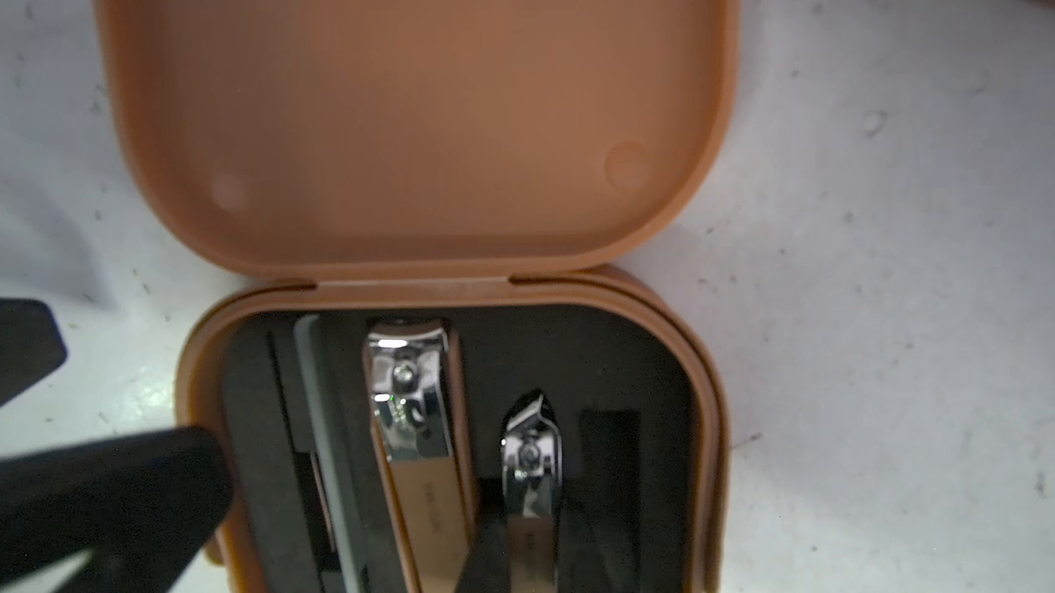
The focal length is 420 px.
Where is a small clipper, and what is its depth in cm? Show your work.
Position in the image: (530, 446)
Edge pixels: (507, 520), (557, 520)
Span in the image = 557 - 507 = 50 px
True span ≈ 1.0 cm
Depth = focal length * true span / span in the image = 420 * 1.0 / 50 = 8.4 cm
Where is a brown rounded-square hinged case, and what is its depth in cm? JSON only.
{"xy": [419, 120], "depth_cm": 7.6}
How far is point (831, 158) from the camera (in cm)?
7.9
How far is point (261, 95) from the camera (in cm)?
7.9
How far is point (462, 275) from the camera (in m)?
0.07
